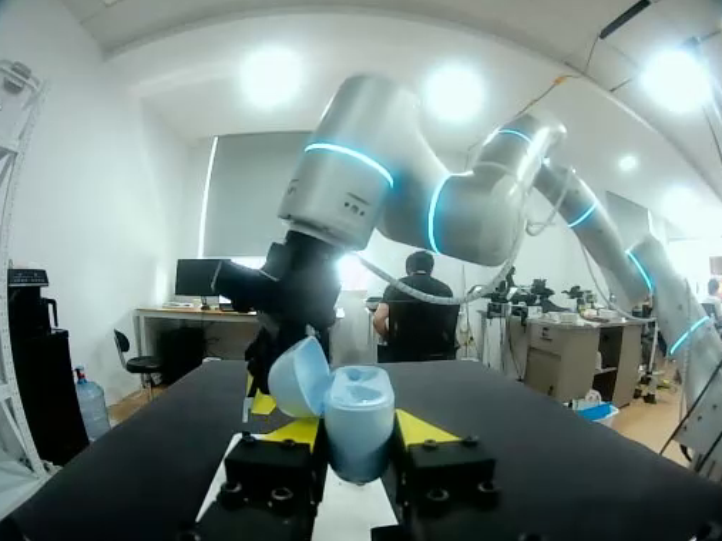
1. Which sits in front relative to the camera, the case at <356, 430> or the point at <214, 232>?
case at <356, 430>
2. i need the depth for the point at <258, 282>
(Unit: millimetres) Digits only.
244
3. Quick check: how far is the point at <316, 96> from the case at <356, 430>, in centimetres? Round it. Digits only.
263
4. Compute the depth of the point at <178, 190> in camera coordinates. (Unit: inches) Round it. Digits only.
100
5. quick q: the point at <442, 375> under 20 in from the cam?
No.
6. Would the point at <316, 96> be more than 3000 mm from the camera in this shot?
No.
